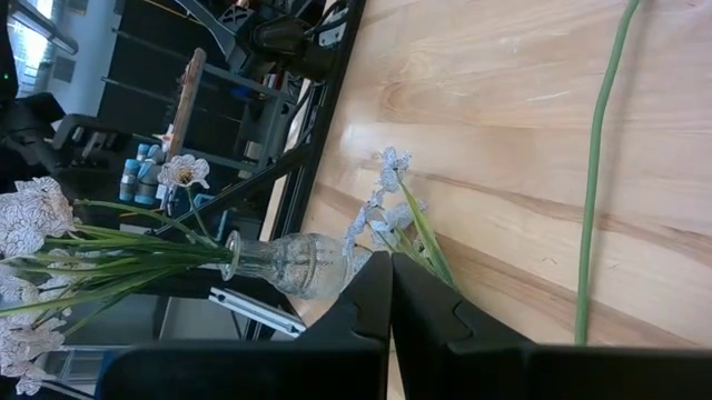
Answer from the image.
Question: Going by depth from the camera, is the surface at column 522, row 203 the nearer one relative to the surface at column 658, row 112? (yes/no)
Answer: no

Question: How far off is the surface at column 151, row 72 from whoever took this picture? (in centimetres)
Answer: ~362.7 centimetres

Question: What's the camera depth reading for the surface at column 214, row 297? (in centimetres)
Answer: ~50.8 centimetres

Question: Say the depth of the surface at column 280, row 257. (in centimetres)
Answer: ~36.3 centimetres

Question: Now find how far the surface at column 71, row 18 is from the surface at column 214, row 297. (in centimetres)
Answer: ~422.7 centimetres

